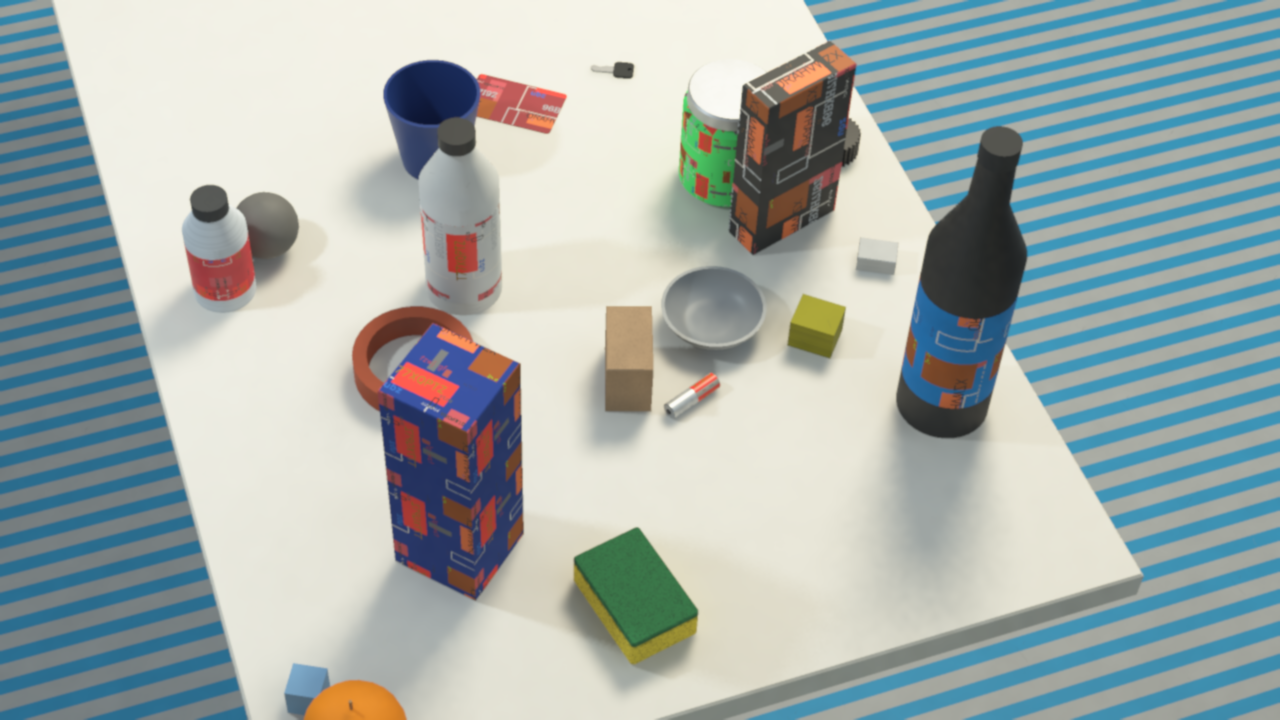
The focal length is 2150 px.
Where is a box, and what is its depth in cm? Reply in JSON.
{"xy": [454, 459], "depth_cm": 149.0}
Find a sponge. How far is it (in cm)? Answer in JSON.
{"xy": [635, 595], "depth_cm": 159.2}
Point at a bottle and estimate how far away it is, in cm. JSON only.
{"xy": [218, 251], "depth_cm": 173.3}
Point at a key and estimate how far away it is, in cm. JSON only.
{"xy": [616, 70], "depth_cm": 198.4}
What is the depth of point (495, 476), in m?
1.545
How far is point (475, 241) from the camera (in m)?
1.730
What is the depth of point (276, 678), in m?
1.574
